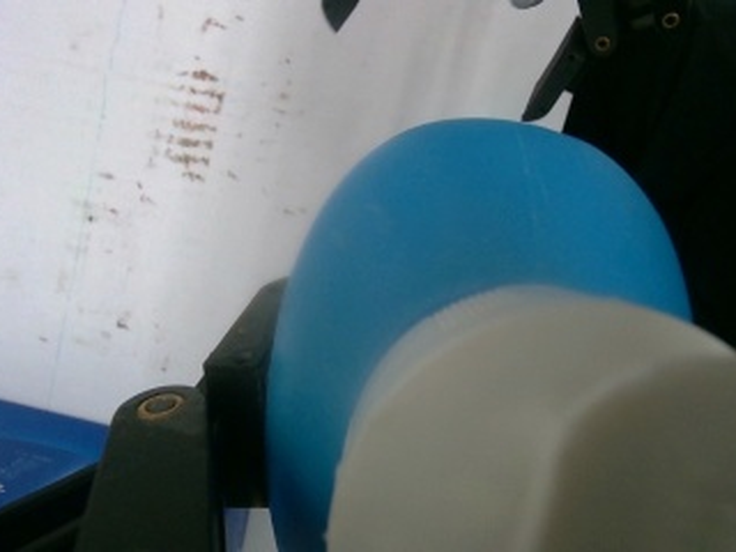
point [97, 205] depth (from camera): 35 centimetres
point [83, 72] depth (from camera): 34 centimetres
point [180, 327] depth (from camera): 36 centimetres
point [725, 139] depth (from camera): 37 centimetres
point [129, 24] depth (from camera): 34 centimetres
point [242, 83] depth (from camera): 34 centimetres
